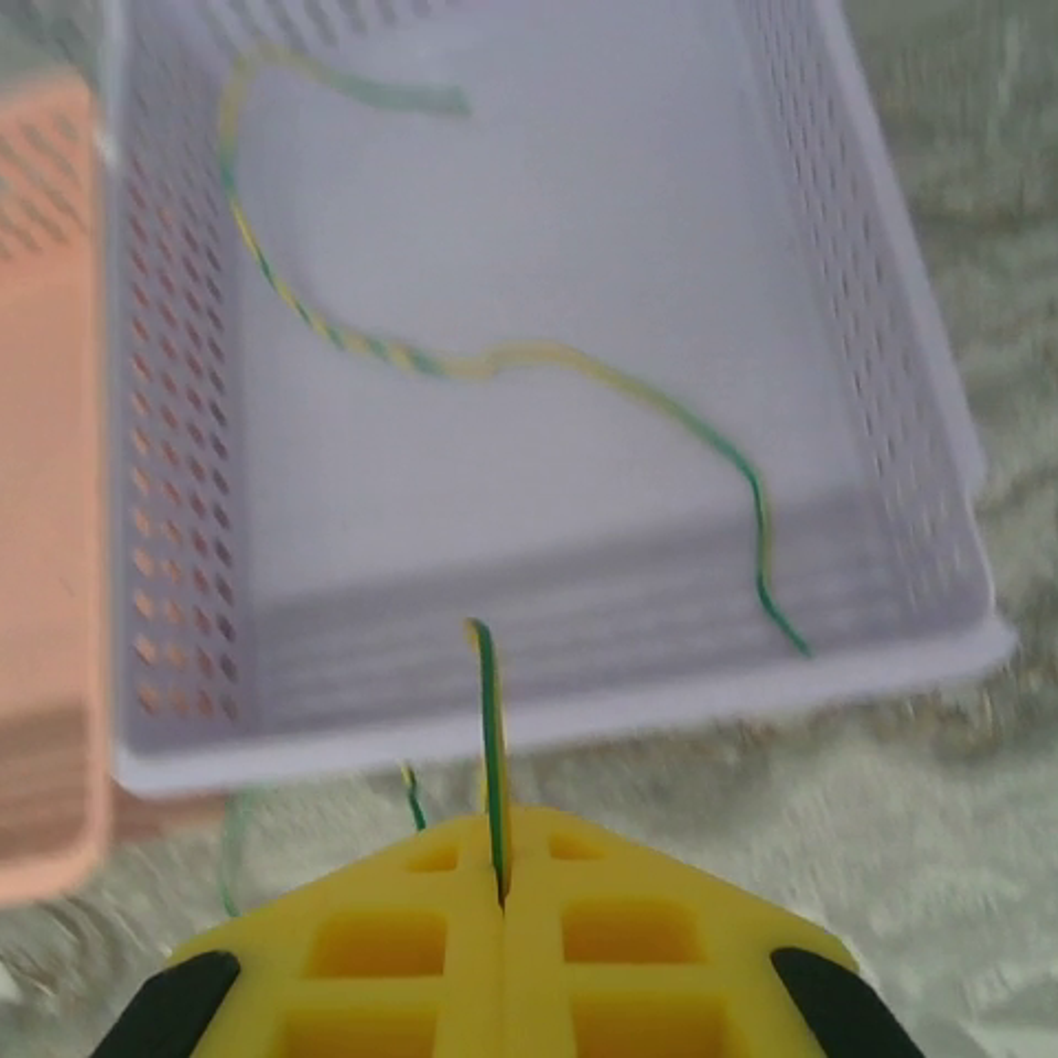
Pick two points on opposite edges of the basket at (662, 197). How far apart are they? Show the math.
Physical size ≈ 25.9 cm
Edges: (114, 398), (956, 376)
Apparent size = √((956 - 114)² + (398 - 376)²) = 842 px
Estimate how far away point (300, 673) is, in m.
0.330
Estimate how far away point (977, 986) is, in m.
0.256
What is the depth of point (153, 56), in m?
0.347
